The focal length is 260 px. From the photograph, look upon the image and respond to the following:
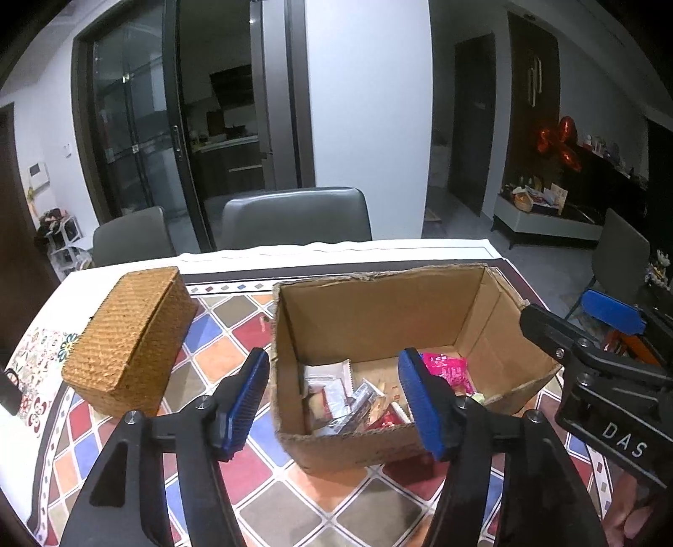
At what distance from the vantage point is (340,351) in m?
0.309

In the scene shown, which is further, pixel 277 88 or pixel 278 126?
pixel 278 126

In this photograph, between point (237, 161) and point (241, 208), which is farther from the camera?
point (237, 161)

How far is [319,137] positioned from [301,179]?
0.772 ft

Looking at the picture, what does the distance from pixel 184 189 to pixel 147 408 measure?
55.19 inches

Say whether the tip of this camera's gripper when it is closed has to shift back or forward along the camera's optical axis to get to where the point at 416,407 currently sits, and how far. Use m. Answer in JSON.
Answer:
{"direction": "back", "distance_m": 0.040}

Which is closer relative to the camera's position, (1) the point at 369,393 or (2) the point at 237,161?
(1) the point at 369,393

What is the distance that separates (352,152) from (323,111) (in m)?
0.252

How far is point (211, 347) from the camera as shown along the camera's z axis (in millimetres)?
368

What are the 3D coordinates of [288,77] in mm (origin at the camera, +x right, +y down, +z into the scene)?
(-217, -1010, 937)

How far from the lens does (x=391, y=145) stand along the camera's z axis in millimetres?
1110

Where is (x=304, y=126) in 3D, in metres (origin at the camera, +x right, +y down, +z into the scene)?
(-0.133, -0.745, 1.042)

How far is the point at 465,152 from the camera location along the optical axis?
2.523 meters

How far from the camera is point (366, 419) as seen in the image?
26.0cm

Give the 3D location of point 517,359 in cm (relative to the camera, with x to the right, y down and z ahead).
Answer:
(18.7, 7.5, 20.5)

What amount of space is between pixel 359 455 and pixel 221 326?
31.9cm

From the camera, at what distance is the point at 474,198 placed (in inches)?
98.55

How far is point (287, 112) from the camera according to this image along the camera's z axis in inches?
42.49

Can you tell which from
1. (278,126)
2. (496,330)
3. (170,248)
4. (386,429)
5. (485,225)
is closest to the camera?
(386,429)

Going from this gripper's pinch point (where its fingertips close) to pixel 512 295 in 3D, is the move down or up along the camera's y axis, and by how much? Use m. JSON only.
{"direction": "up", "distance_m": 0.025}

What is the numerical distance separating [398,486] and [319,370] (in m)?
0.167

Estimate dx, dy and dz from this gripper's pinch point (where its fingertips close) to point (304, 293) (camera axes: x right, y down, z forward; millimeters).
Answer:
(-27, -28, 114)

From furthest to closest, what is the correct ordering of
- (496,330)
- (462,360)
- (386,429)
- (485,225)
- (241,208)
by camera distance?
(485,225), (241,208), (462,360), (496,330), (386,429)

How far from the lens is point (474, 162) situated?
93.10 inches

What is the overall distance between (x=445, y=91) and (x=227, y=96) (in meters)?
2.806

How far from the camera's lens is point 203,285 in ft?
1.623

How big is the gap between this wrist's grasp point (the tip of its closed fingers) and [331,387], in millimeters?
167
